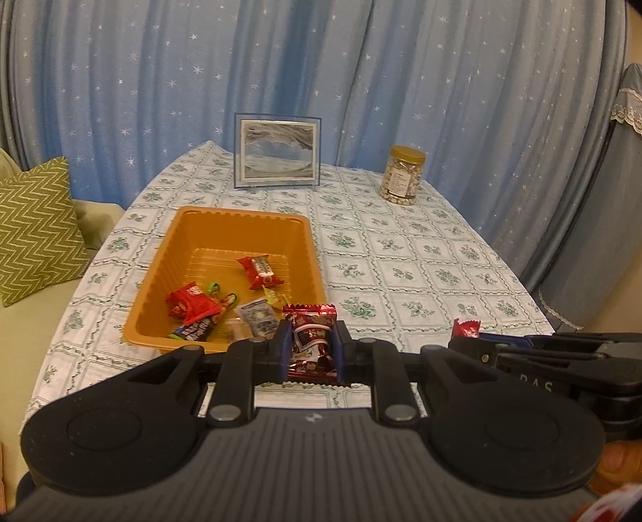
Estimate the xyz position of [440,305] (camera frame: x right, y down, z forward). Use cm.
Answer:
(21.2, 8.5, 46.2)

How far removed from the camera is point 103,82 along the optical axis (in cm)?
72.3

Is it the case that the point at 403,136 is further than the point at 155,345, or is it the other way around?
the point at 403,136

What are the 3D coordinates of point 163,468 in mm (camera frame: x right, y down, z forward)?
(-28, 40, 39)

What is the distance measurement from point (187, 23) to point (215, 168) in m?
0.497

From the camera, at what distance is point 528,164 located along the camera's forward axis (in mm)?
1060

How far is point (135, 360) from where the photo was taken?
288mm

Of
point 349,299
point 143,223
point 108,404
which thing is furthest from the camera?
point 143,223

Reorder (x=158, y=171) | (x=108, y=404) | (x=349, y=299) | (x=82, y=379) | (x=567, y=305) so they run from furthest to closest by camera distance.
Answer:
(x=567, y=305) → (x=158, y=171) → (x=349, y=299) → (x=82, y=379) → (x=108, y=404)

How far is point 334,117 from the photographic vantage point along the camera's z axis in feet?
2.818

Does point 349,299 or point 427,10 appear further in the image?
point 427,10

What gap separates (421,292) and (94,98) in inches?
47.05

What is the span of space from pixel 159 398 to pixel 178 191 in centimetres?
64.3

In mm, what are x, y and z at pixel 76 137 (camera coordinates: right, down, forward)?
(-899, -442, 807)

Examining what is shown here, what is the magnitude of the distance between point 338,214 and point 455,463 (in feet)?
2.059

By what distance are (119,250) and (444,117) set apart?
1.003 metres

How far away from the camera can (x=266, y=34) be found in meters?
0.713

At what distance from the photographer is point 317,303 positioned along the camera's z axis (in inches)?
13.22

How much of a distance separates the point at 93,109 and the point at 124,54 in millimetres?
268

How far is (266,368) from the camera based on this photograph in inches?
3.66

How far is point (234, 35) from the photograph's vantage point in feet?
2.296

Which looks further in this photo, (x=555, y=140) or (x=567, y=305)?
(x=567, y=305)

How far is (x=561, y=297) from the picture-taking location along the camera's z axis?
42.44 inches
